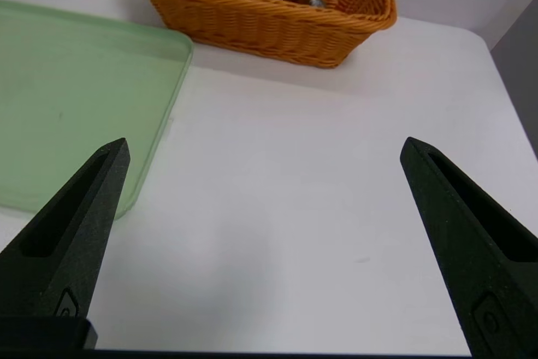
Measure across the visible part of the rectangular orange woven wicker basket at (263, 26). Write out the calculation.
Actual size ≈ 26.1 cm
Edges: (161, 16), (396, 16)
Size in the image = 396 - 161 = 235 px
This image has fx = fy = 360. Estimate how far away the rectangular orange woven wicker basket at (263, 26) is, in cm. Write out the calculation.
Depth = focal length × actual size / size in the image = 360 × 26.1 / 235 = 40.0 cm
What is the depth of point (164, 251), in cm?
28.5
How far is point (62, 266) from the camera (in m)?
0.07
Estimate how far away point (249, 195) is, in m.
0.32
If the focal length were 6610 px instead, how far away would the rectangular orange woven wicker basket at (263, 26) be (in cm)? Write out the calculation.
Depth = focal length × actual size / size in the image = 6610 × 26.1 / 235 = 734.1 cm
